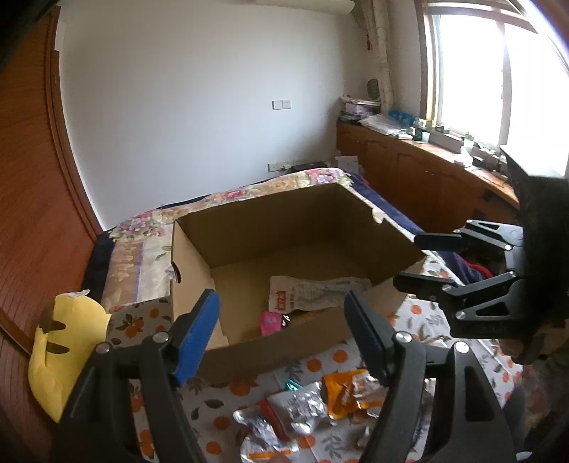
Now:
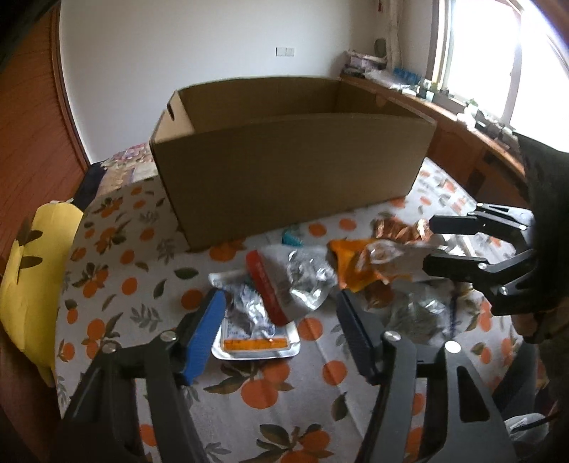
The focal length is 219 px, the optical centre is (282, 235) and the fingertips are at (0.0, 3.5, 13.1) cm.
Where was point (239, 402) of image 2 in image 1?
out of view
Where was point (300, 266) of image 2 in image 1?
[298, 408]
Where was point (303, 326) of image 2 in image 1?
[301, 440]
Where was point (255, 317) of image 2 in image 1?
[268, 440]
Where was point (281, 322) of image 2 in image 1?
[286, 440]
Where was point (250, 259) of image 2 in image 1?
[262, 404]
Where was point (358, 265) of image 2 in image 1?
[344, 399]
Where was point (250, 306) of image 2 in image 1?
[264, 433]
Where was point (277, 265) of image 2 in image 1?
[281, 408]
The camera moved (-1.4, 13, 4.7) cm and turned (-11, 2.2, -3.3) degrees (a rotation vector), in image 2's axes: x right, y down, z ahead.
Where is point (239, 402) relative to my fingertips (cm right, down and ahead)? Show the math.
In image 1: out of view, so can't triangulate
Depth by eye ≈ 12.4 cm
Right of the camera ≈ -3.1 cm
Down from the camera ≈ 12.2 cm
Offset = (right, down, depth) - fingertips = (-3.1, 12.2, 12.4) - (0.0, 3.5, 13.1) = (-3.1, 8.7, -0.7) cm
Between the fingers? no
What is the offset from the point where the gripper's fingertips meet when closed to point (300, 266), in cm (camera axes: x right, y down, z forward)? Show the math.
In image 1: (298, 408)
Lens distortion: too large to triangulate
Depth by eye ≈ 17.8 cm
Right of the camera = (x - centre x) × depth / focal length = (300 - 282) × 17.8 / 219 = 1.5 cm
Down from the camera = (y - centre y) × depth / focal length = (266 - 235) × 17.8 / 219 = 2.5 cm
Offset = (right, down, depth) - fingertips = (1.5, 2.5, 17.8) - (0.0, 3.5, 13.1) = (1.5, -1.0, 4.7) cm
Between the fingers? no
